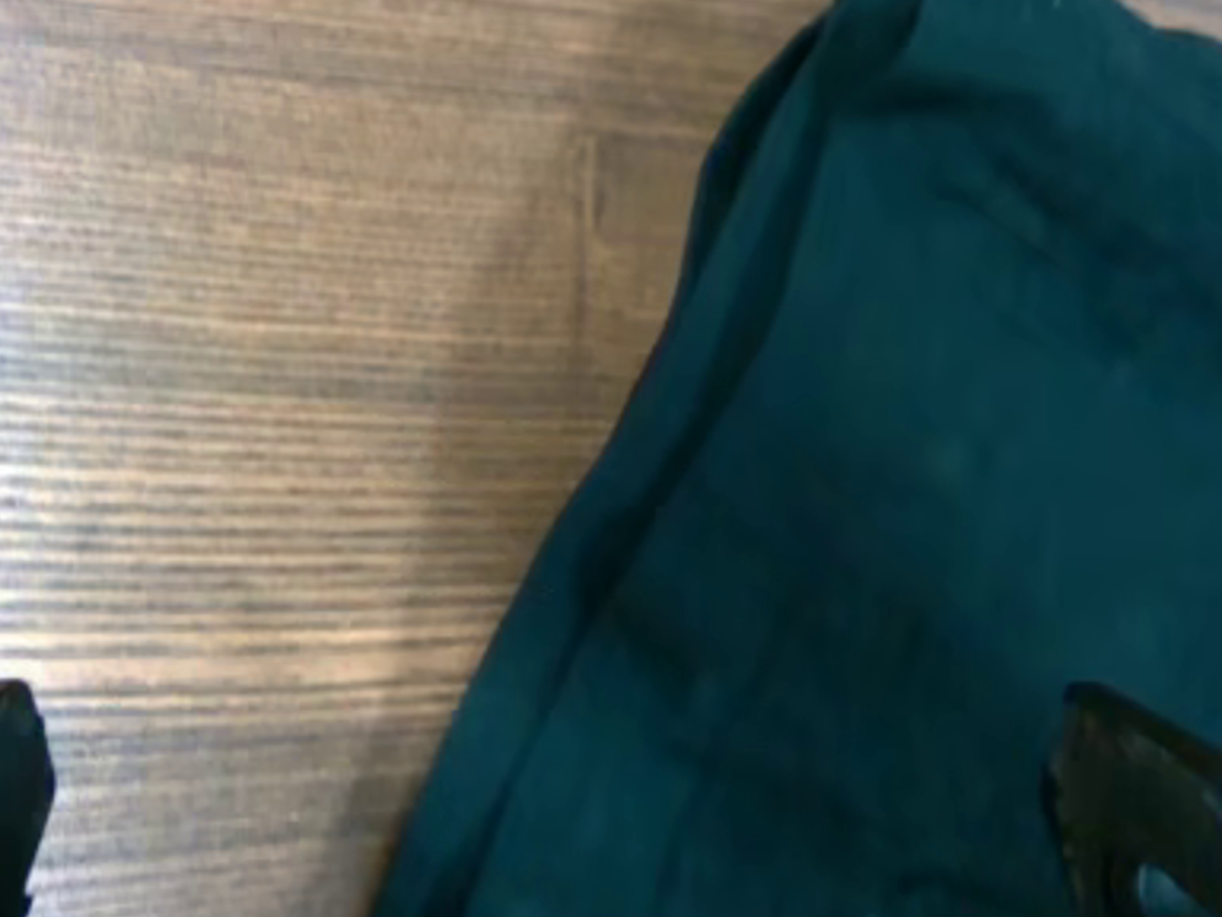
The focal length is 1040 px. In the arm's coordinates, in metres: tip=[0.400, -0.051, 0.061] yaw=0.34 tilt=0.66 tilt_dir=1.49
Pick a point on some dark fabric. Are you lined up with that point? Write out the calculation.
Dark fabric: pixel (1102, 409)
Going straight down, the gripper lands at: (410, 641)
Gap right in the image ≈ 0.143 m
Gap up in the image ≈ 0.043 m
Image right, in the arm's axes = (cos(yaw), sin(yaw)) = (cos(0.34), sin(0.34)) = (0.943, 0.333)
Image up, in the arm's axes = (-sin(yaw), cos(yaw)) = (-0.333, 0.943)
Move = gap right × image right + gap up × image up = 0.143 × (0.943, 0.333) + 0.043 × (-0.333, 0.943) = (0.121, 0.088) m
New position = tip + move = (0.400, -0.051) + (0.121, 0.088) = (0.521, 0.037) m
Length of the move = √(0.121² + 0.088²) = 0.150 m
Lined up (within 0.02 m)? 0.150 ≥ 0.02, so no
